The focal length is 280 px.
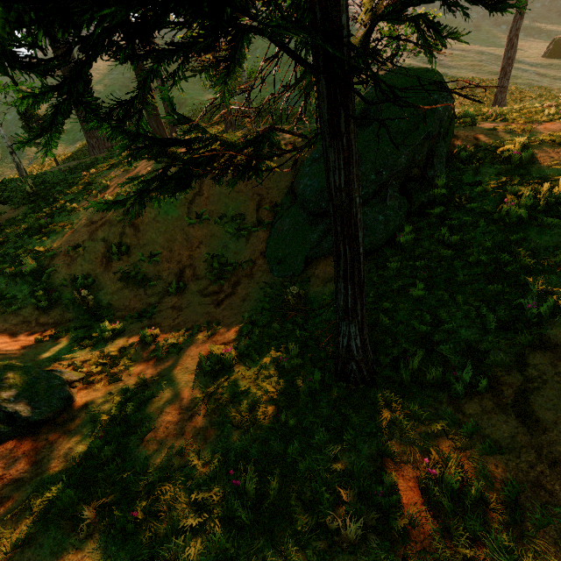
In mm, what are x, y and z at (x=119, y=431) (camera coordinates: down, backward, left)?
(2384, -4422, 2536)

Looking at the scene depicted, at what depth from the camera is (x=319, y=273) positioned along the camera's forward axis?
7.67 m

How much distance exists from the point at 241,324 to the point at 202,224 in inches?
174

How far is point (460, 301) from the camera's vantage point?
529 centimetres

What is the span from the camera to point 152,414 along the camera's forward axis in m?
4.70

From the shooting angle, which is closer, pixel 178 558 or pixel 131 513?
pixel 178 558

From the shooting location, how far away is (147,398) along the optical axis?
5.07m

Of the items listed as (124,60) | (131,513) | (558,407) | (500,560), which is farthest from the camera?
(558,407)

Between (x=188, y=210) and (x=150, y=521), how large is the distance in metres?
8.48

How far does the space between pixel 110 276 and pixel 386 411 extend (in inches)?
357

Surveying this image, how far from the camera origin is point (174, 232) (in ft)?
31.6

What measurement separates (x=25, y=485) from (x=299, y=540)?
367cm

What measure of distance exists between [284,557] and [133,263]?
8.91m

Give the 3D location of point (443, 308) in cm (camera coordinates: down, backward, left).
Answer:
(54, -546, -318)

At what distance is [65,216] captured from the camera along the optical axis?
36.4ft

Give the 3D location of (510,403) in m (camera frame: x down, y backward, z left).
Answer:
(1.69, -3.84, -3.15)

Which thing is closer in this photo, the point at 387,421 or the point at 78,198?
the point at 387,421

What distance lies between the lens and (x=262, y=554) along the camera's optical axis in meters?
2.90

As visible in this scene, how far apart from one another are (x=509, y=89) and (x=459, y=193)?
93.2ft

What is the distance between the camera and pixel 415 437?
3.73 meters

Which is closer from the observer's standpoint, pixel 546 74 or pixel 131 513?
pixel 131 513

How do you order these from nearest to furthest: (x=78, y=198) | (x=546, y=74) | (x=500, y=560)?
(x=500, y=560), (x=78, y=198), (x=546, y=74)

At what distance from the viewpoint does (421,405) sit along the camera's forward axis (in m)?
4.17
